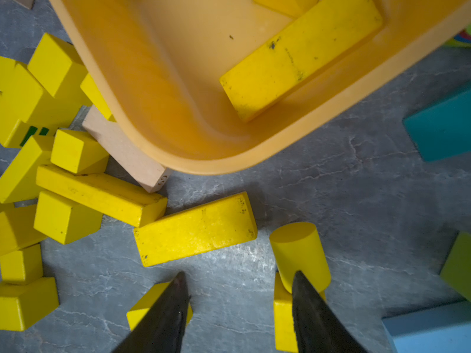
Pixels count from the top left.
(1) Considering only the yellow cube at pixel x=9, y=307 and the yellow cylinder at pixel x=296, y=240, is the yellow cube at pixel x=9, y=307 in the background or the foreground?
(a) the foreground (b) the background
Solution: b
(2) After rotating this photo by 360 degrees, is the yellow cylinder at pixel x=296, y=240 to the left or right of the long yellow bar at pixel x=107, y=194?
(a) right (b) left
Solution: a
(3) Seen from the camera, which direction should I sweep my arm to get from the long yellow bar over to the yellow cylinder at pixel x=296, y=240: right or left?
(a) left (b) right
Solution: b
